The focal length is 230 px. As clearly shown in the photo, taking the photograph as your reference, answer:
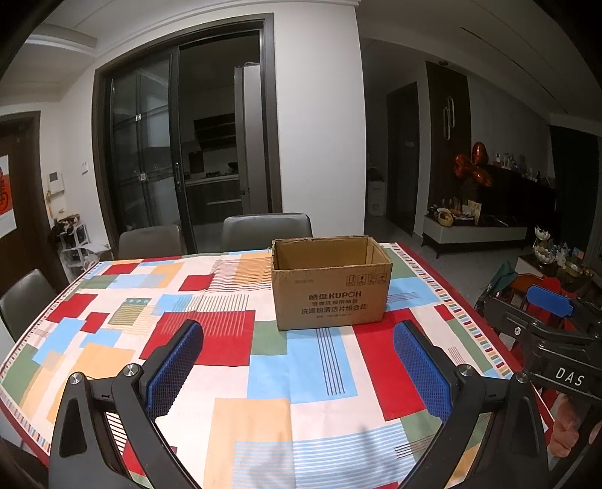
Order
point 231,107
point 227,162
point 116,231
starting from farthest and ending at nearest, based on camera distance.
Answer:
point 227,162 → point 231,107 → point 116,231

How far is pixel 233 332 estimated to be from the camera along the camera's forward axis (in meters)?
0.477

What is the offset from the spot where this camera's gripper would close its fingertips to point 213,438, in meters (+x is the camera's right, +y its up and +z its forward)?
(-0.128, -0.241, 0.121)

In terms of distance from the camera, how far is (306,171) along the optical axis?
1481mm

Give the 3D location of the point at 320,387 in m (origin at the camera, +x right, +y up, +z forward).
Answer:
(0.038, -0.222, 0.346)

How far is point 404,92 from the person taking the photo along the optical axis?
2338mm

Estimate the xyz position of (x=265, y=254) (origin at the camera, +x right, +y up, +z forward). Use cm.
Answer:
(-11.8, 0.5, 83.5)

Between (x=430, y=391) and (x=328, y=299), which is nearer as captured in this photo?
(x=430, y=391)

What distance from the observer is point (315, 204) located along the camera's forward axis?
5.205ft

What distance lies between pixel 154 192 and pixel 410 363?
1.978 m

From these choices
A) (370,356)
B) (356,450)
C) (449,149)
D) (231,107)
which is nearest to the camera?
(356,450)

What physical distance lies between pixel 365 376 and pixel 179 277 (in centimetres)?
64.0

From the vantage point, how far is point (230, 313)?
1.759 feet

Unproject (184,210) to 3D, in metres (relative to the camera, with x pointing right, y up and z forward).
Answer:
(-0.881, 0.352, 1.610)

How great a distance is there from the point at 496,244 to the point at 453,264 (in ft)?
3.645

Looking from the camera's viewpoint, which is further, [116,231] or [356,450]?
[116,231]

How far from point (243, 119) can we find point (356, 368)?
69.07 inches

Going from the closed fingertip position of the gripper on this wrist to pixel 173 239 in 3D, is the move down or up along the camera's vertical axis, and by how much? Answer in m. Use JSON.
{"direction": "up", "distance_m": 0.106}

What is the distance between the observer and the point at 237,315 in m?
0.532

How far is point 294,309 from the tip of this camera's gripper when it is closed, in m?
0.327

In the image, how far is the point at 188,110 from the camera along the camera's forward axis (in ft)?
9.400

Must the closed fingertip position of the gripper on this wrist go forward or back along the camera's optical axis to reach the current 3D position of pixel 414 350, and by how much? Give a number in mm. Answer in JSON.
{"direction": "back", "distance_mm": 45}

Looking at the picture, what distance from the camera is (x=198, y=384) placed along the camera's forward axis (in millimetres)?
345

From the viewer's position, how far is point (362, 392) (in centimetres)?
32.8

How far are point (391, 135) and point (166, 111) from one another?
3127mm

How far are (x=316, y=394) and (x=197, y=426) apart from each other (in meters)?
0.205

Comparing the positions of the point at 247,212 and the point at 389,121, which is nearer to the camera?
the point at 247,212
